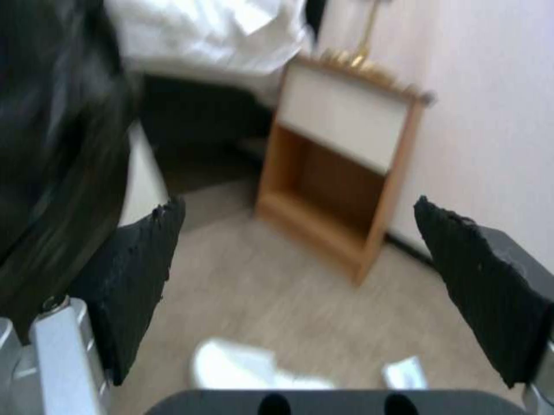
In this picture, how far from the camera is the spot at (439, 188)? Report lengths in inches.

about 40.8 inches

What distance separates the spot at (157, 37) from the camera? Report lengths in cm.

about 52.2 centimeters

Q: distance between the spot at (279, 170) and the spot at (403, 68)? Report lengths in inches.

about 21.8 inches

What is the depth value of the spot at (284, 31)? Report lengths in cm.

about 73.7 centimeters

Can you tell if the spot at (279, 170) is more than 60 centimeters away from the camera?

yes

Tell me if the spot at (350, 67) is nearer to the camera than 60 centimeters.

no

